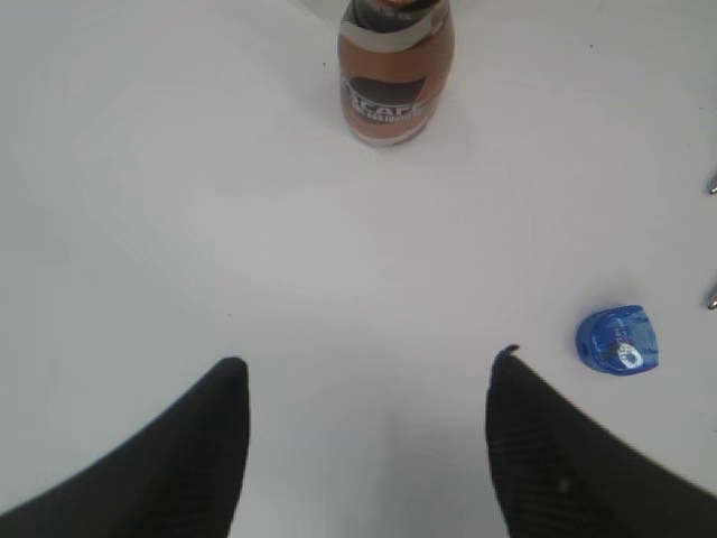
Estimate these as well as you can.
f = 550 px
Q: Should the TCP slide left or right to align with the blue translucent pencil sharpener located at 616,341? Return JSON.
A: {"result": "right"}
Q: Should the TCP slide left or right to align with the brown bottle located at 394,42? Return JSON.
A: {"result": "right"}
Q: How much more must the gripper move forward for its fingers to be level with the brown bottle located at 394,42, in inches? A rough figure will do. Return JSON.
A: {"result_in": 6}
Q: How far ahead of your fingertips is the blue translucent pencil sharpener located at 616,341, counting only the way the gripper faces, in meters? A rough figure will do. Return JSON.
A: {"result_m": 0.17}
